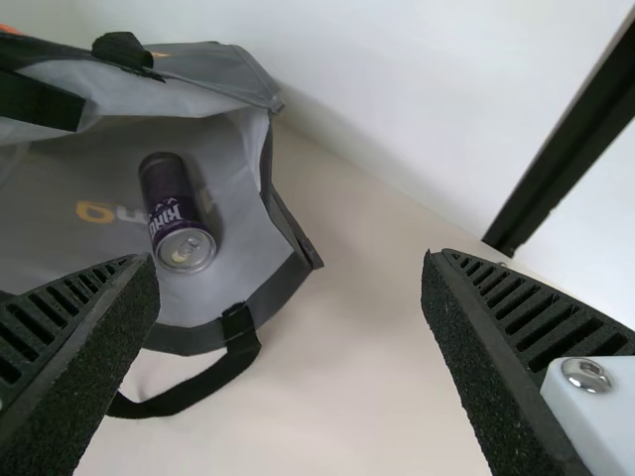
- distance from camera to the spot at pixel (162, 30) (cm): 62.1
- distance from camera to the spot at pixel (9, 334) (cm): 7.6
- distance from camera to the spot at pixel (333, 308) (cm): 41.3
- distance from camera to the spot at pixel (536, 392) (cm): 6.4
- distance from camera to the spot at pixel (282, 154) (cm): 53.8
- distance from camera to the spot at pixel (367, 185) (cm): 51.0
